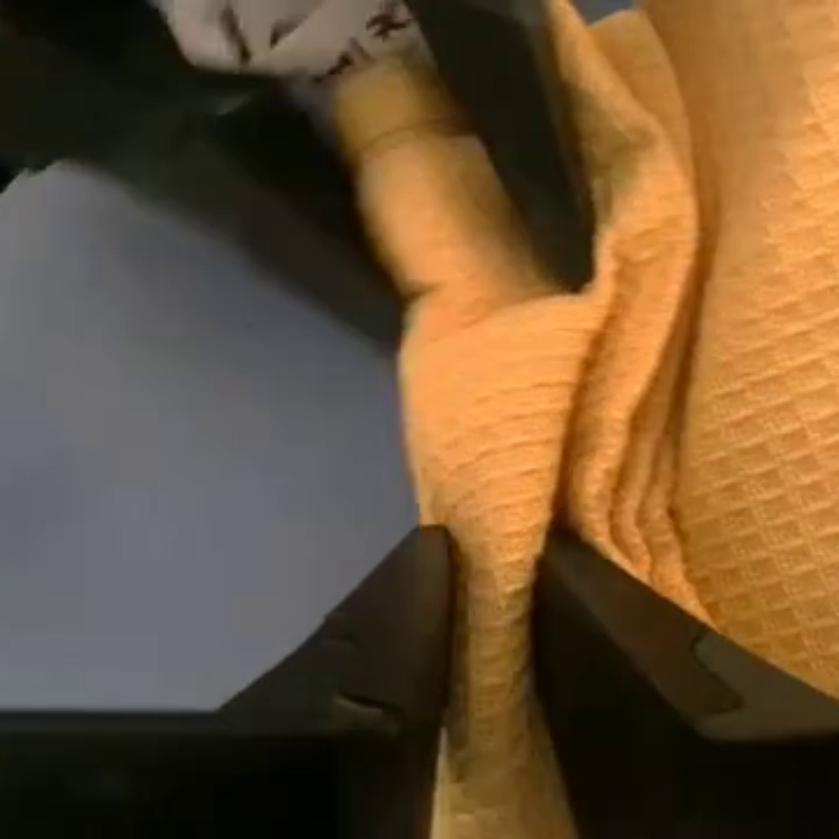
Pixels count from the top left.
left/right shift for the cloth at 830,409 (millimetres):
44 to the right
